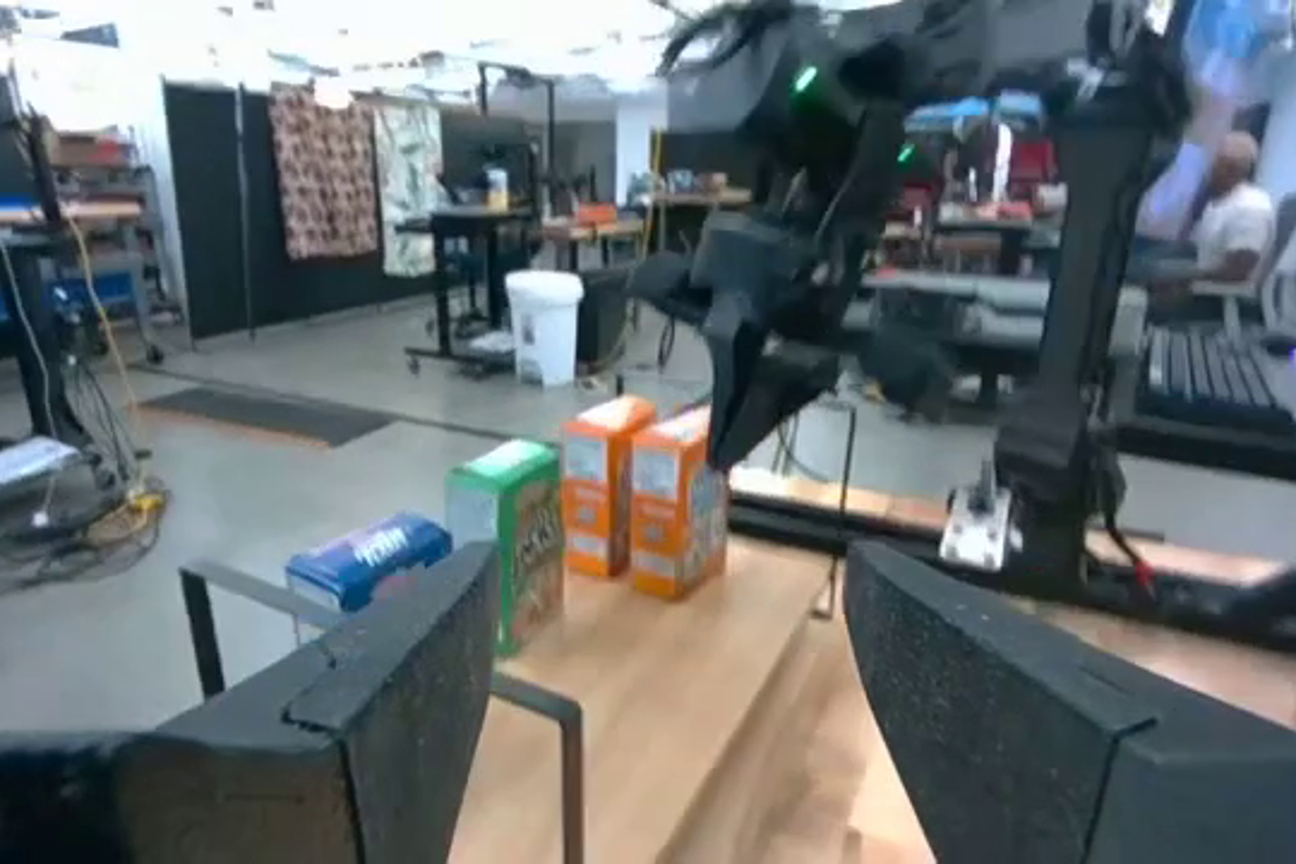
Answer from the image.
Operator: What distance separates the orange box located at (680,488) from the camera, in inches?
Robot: 21 inches.
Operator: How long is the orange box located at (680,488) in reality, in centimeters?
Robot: 13 centimeters.
